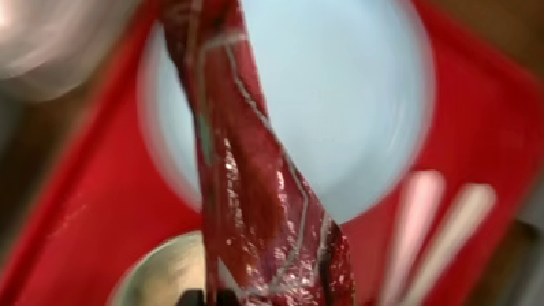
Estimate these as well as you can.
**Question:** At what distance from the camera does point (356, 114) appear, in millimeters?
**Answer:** Roughly 311 millimeters

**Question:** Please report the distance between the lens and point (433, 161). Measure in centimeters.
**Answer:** Roughly 34.2 centimeters

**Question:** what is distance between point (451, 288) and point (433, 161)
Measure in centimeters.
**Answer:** Roughly 9.7 centimeters

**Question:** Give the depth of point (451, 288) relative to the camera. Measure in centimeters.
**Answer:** Roughly 35.0 centimeters

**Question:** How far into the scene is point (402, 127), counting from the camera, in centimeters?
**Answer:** Roughly 31.2 centimeters

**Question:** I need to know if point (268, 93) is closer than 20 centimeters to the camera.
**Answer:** No

